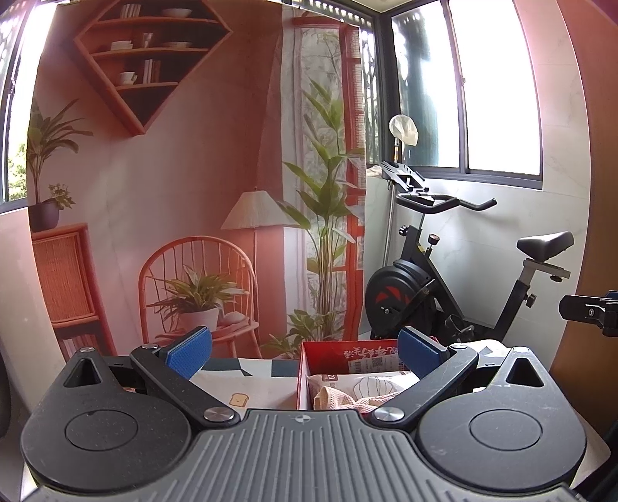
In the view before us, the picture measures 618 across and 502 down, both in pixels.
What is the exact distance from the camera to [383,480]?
0.040 metres

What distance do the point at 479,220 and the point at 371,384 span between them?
112.9 cm

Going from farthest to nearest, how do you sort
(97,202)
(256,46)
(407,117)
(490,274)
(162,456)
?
(407,117), (490,274), (256,46), (97,202), (162,456)

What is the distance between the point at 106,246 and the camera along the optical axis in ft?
2.321

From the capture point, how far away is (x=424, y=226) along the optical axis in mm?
1518

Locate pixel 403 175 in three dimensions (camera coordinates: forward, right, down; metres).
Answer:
(1.287, 0.480, -0.408)

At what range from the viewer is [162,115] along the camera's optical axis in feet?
2.319

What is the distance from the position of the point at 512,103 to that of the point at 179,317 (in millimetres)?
1804

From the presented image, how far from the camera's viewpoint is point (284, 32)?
812mm

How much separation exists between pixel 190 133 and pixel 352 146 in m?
0.631

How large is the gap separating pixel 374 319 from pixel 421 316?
0.323 metres

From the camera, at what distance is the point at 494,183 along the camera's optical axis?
1.152 meters

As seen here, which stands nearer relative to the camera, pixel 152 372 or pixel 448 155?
pixel 152 372

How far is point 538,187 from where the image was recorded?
3.140 ft

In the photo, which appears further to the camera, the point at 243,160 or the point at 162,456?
the point at 243,160

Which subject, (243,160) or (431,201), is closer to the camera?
(243,160)

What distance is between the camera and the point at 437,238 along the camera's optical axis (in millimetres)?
1189

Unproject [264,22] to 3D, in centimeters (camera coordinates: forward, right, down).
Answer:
(76.2, -14.3, -85.2)

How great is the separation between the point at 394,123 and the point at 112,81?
150.9 centimetres

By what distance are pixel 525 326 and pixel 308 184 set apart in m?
1.195

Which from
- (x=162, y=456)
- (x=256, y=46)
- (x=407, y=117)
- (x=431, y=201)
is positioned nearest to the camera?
(x=162, y=456)

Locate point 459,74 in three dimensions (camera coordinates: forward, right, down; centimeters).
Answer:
(122.1, 89.1, -107.2)

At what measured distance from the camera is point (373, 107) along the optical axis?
1754 millimetres
